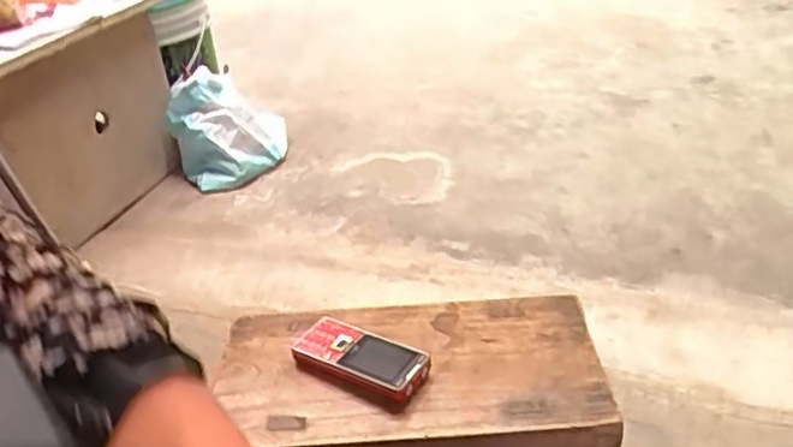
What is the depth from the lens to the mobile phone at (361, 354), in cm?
65.1
